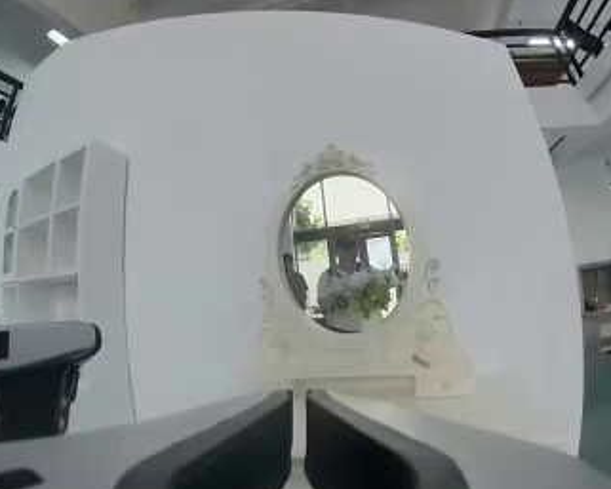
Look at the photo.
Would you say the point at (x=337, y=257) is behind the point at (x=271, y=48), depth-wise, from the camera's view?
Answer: no
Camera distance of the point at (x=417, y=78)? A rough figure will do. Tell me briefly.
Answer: Roughly 101 centimeters from the viewpoint.
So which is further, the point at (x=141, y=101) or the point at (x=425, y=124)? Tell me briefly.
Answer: My answer is the point at (x=141, y=101).
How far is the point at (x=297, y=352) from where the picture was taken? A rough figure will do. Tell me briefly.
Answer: I'd say 97 centimeters.
